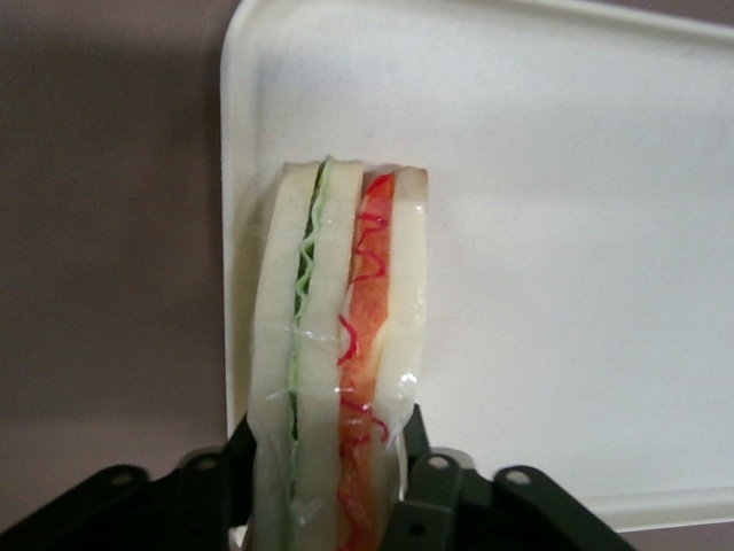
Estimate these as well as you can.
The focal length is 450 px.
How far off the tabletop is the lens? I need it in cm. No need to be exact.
It's 16 centimeters up.
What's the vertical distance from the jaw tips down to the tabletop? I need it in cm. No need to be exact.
I'd estimate 4 centimeters.
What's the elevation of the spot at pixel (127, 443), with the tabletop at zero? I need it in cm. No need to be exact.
It's 0 centimeters up.
